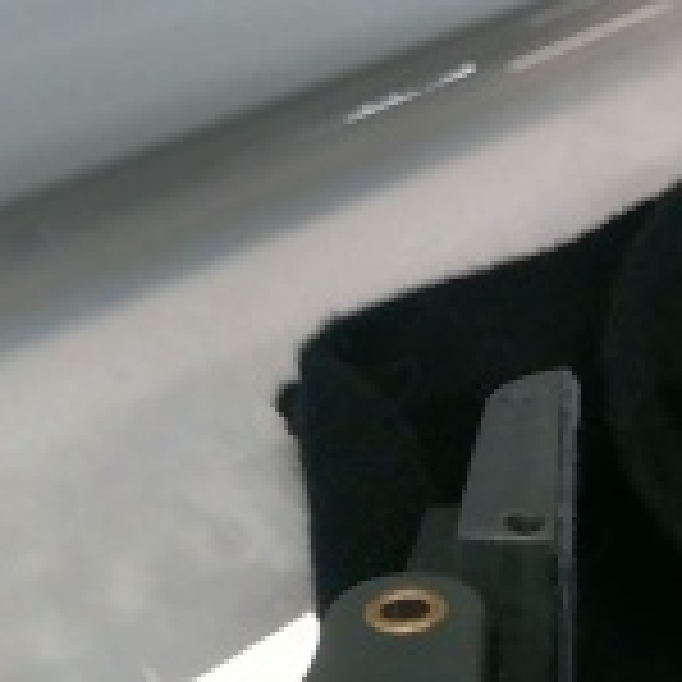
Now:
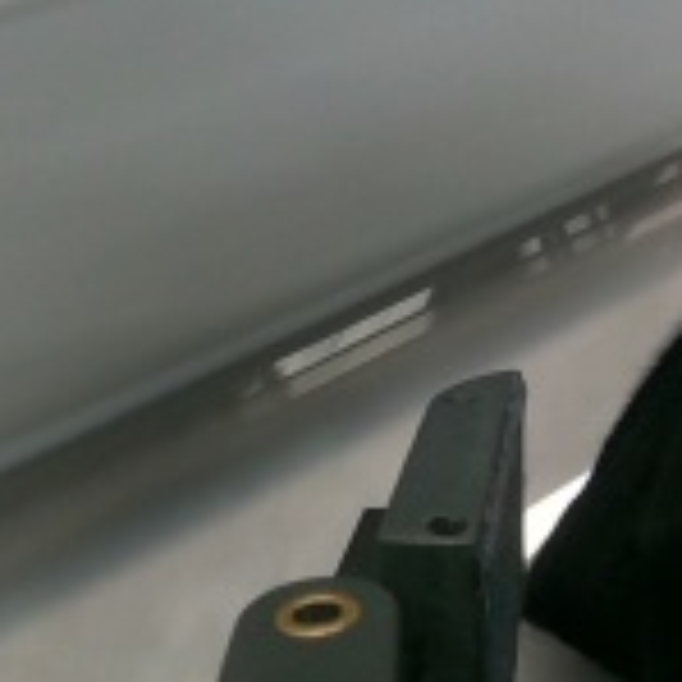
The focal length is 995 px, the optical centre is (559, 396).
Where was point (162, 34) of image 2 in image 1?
out of view
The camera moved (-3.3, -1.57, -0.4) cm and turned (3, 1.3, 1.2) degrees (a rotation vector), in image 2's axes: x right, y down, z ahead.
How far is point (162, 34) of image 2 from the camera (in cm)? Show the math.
Same point in image 1: out of view, so can't triangulate
Estimated depth ≈ 9.8 cm
